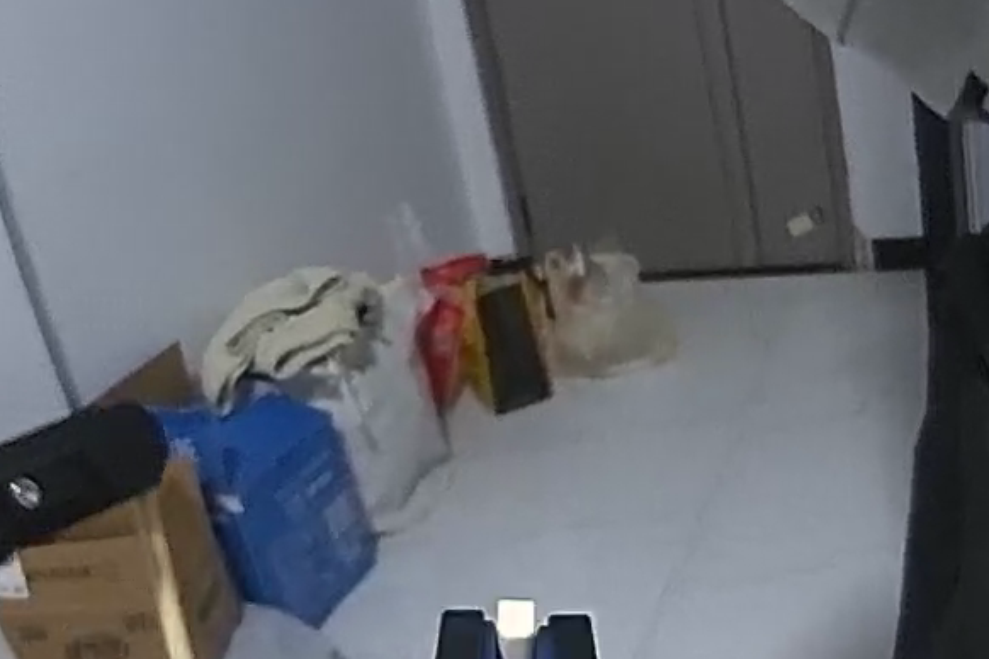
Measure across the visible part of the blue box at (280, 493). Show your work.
Real size ≈ 32.1 cm
Endpoints: (239, 404), (334, 609)
Apparent size = √((334 - 239)² + (609 - 404)²) = 226 px
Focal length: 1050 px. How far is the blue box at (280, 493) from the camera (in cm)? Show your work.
Distance = focal length × real size / apparent size = 1050 × 32.1 / 226 = 149.1 cm
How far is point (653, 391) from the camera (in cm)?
193.9
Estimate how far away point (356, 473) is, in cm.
155.8
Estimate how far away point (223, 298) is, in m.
1.688
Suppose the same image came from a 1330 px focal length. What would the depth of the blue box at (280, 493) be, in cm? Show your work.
Distance = focal length × real size / apparent size = 1330 × 32.1 / 226 = 188.9 cm
